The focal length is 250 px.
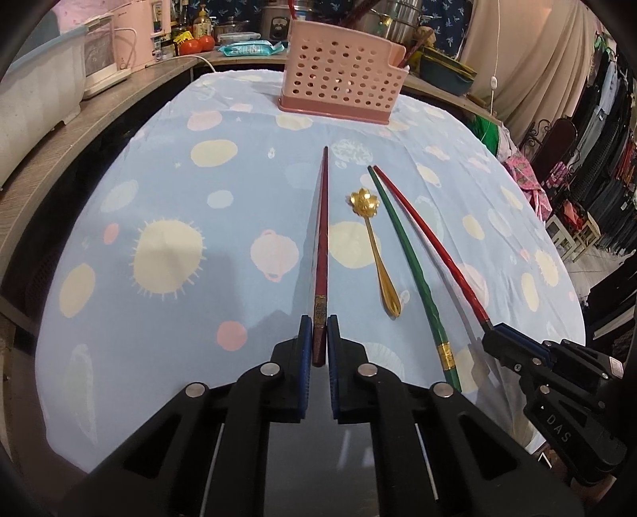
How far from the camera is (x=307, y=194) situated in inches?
8.42

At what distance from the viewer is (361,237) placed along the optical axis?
0.197 metres

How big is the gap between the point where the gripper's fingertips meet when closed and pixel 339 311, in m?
0.029

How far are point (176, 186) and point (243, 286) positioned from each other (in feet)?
0.415

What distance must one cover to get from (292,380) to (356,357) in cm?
2.6

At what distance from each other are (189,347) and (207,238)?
0.081 m

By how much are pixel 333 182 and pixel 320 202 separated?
3.4 centimetres

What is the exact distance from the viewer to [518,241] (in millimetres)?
247

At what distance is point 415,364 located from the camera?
14.3 cm

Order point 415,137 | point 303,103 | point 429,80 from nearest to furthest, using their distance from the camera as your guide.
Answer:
point 303,103 → point 415,137 → point 429,80

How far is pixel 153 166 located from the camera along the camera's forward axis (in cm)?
20.5

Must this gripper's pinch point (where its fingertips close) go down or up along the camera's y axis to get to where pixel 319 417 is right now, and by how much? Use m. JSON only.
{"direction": "down", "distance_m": 0.055}

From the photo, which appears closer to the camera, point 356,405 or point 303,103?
point 356,405

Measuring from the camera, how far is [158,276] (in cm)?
14.5

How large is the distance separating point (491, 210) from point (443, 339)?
0.729 ft

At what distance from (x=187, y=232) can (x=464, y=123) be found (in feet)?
3.633

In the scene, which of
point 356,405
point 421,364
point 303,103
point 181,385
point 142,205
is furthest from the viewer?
point 303,103

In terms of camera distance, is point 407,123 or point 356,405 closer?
point 356,405

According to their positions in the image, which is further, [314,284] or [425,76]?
[425,76]

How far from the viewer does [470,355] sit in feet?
0.494

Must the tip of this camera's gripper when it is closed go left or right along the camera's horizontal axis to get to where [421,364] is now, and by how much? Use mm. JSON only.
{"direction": "right", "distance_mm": 69}

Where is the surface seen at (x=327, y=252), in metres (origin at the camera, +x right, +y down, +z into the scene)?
(0.006, -0.004, 0.172)

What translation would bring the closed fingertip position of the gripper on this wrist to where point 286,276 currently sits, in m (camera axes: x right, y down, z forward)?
(-0.022, -0.022, 0.034)

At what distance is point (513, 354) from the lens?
113 mm

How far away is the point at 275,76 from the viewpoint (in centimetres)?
42.0

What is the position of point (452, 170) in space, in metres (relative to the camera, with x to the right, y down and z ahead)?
(0.192, -0.127, 0.299)

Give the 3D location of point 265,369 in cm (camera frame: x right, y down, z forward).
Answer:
(-1.9, 3.9, 7.8)
